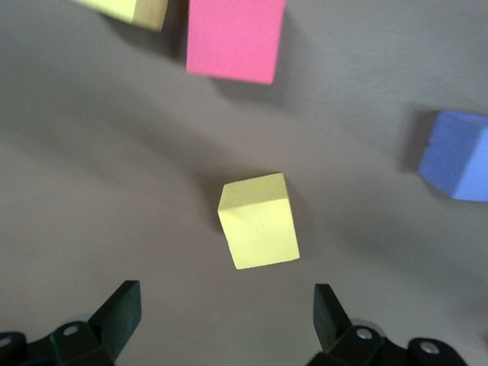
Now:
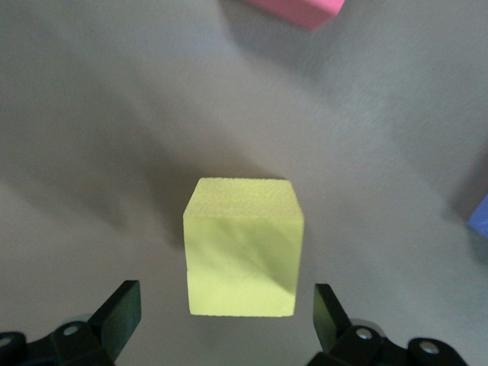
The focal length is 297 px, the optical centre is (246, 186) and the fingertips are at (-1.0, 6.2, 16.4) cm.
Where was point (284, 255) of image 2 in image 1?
[283, 222]
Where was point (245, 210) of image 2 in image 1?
[253, 200]
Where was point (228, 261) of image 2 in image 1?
[251, 232]
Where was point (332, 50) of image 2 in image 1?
[286, 85]
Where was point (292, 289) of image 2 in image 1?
[294, 241]
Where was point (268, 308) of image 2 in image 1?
[283, 256]
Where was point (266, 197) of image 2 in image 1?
[266, 188]
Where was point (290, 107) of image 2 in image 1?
[269, 126]
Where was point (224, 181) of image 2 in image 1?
[239, 183]
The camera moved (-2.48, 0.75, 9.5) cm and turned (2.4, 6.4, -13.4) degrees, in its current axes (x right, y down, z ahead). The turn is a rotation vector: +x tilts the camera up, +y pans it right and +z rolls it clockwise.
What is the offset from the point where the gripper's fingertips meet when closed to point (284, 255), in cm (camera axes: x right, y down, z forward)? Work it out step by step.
Match in image 1: (283, 222)
Lens distortion: small
With the camera's turn undone = (283, 222) rotated by (-2.4, -6.4, 13.4) degrees = (239, 238)
Parallax in x = 239 - 284 = -45 px
Pixels from centre = 239 - 246 = -7 px
Depth = (focal length * move right - pixels from centre * move ahead) / parallax = (297 * (-2.48) - (-7) * 9.5) / (-45) = (-736.56 - (-66.5)) / (-45) = -670.06 / (-45) = 14.9 cm
Right of the camera = (x - centre x) * depth / focal length = (284 - 246) * 14.9 / 297 = 1.9 cm
Down from the camera = (y - centre y) * depth / focal length = (255 - 186) * 14.9 / 297 = 3.5 cm
Offset = (right, down, depth) - fingertips = (1.9, 3.5, 14.9) - (-1.0, 6.2, 16.4) = (2.9, -2.7, -1.5) cm
Between the fingers? no
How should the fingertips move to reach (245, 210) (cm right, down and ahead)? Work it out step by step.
Match in image 1: (253, 200)
Lens distortion: small
With the camera's turn undone = (253, 200) rotated by (-2.4, -6.4, 13.4) degrees = (215, 210)
Parallax in x = 215 - 245 = -30 px
Pixels from centre = 215 - 246 = -31 px
Depth = (focal length * move right - pixels from centre * move ahead) / parallax = (297 * (-2.48) - (-31) * 9.5) / (-30) = (-736.56 - (-294.5)) / (-30) = -442.06 / (-30) = 14.7 cm
Right of the camera = (x - centre x) * depth / focal length = (245 - 246) * 14.7 / 297 = 0.0 cm
Down from the camera = (y - centre y) * depth / focal length = (210 - 186) * 14.7 / 297 = 1.2 cm
Offset = (right, down, depth) - fingertips = (0.0, 1.2, 14.7) - (-1.0, 6.2, 16.4) = (1.0, -5.0, -1.7) cm
Between the fingers? no
